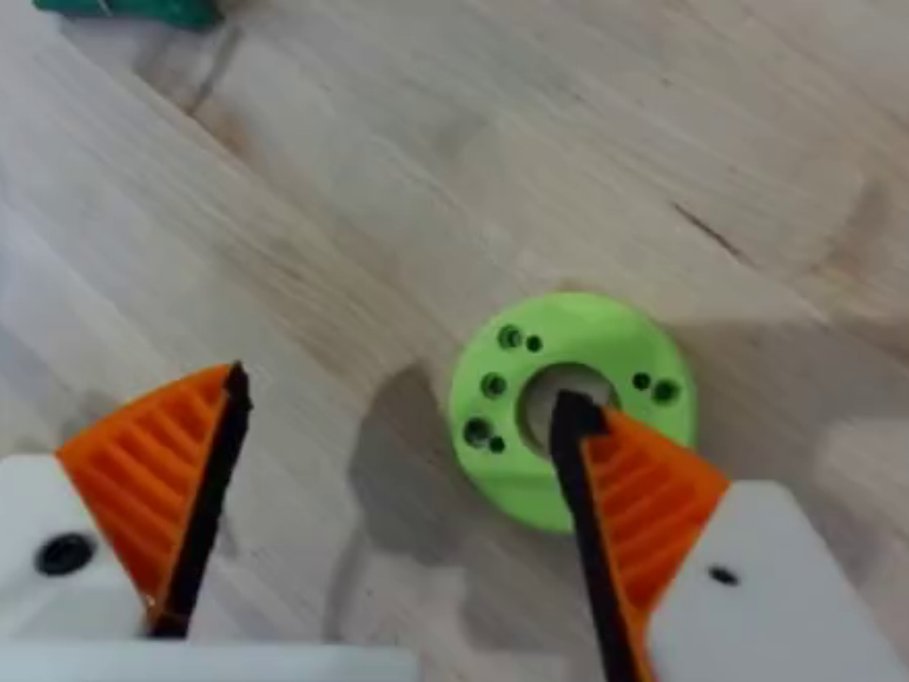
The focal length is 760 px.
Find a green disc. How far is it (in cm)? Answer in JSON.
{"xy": [544, 352], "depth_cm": 27.6}
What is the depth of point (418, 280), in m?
0.31
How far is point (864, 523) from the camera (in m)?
0.26
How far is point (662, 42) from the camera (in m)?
0.28
